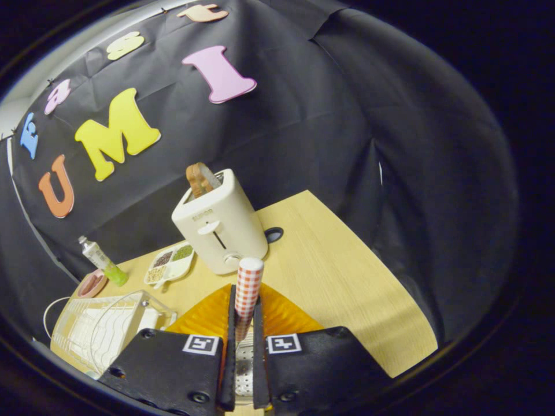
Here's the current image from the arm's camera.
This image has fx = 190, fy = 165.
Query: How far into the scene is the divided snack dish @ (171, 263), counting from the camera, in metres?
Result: Approximately 0.408m.
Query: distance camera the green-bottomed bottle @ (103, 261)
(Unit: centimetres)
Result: Close to 34.1cm.
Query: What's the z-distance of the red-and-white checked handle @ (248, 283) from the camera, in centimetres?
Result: Roughly 9.1cm from the viewpoint.
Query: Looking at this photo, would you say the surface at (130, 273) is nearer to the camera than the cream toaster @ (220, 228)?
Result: nope
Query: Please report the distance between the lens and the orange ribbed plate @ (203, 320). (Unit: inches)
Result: Roughly 3.1in.
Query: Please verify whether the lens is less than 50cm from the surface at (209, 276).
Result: yep
